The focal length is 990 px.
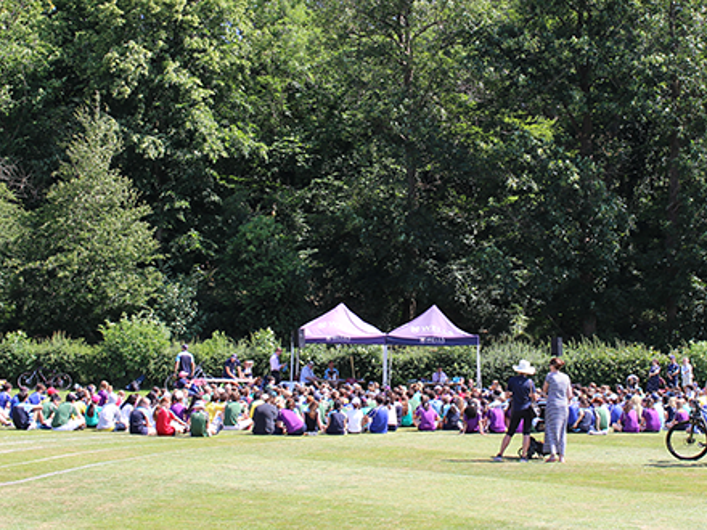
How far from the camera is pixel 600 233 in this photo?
129ft

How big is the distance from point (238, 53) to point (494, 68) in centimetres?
1412

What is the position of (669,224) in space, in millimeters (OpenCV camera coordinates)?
(12837, -1669, 39495)

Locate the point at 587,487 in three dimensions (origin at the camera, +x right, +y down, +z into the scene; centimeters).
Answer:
(284, 271, 1189)

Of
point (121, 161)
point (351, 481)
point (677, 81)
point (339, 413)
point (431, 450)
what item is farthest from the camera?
point (121, 161)

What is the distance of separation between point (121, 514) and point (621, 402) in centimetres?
1416

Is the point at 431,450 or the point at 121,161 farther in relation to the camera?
the point at 121,161

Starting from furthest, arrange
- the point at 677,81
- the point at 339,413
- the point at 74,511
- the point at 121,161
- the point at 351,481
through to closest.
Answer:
the point at 121,161 → the point at 677,81 → the point at 339,413 → the point at 351,481 → the point at 74,511

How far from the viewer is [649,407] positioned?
841 inches

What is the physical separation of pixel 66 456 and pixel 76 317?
29.6 meters

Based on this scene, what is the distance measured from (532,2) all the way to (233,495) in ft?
109

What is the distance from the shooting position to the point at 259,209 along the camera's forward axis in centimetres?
4976

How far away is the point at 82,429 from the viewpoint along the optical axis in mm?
22095

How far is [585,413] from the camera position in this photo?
20.1 m

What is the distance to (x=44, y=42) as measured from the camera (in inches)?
1955

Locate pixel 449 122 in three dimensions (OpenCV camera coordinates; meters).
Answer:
(4.29, -6.38, 44.30)

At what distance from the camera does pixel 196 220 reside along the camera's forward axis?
1974 inches

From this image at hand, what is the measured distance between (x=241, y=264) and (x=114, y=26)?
12.2 meters

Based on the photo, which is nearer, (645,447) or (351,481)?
(351,481)

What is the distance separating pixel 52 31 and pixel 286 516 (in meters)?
44.7

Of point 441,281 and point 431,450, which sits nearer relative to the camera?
point 431,450

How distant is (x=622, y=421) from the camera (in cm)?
2055

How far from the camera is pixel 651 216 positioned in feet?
136
